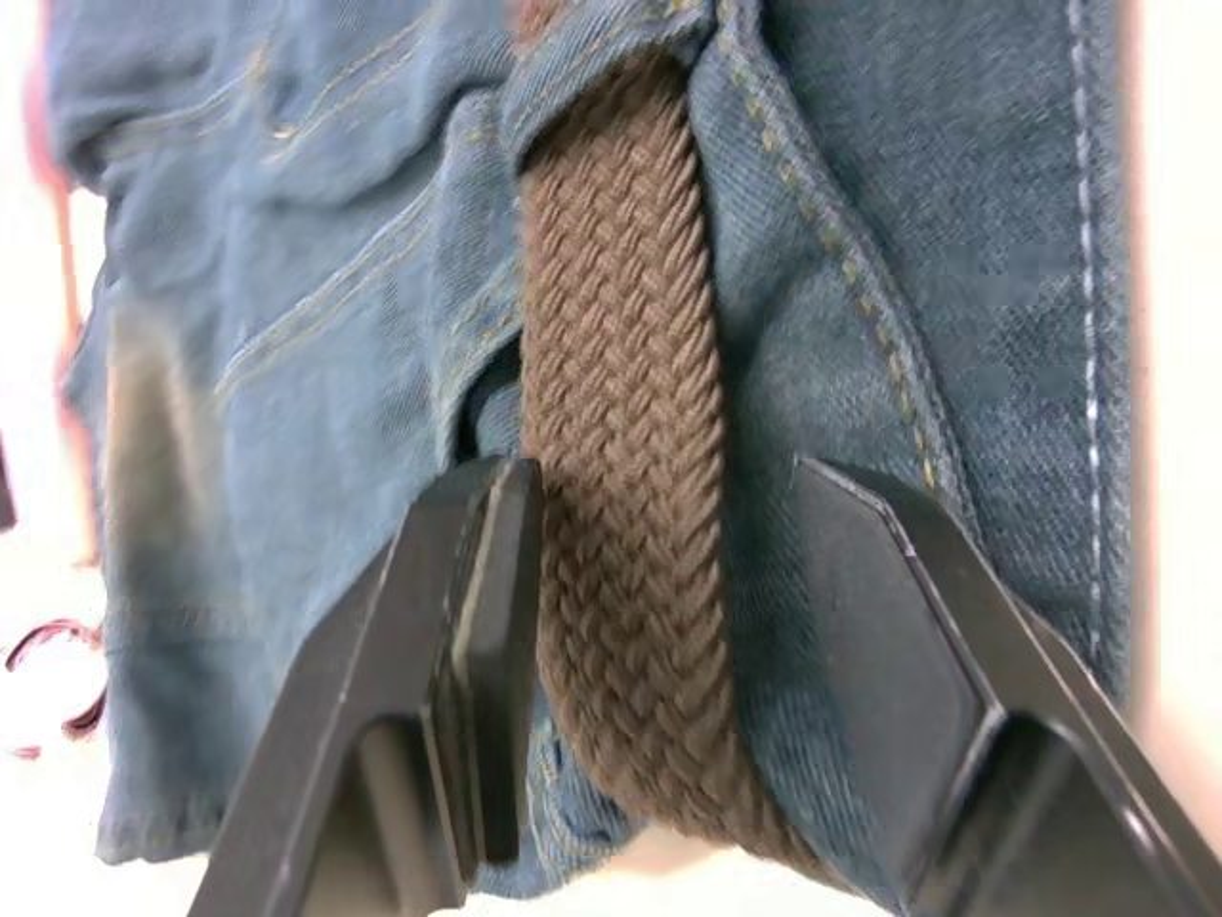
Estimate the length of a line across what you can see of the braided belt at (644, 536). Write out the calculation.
True size ≈ 8.8 cm
Opposite edges: (562, 116), (703, 836)
Size in pixels = sqrt((703 - 562)^2 + (836 - 116)^2) = 734 px
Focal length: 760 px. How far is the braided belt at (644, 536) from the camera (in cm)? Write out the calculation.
Depth = focal length * true size / size in pixels = 760 * 8.8 / 734 = 9.1 cm
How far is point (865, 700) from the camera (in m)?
0.072
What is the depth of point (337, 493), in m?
0.151
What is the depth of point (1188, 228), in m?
0.079
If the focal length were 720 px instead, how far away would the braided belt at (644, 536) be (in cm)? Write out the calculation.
Depth = focal length * true size / size in pixels = 720 * 8.8 / 734 = 8.6 cm
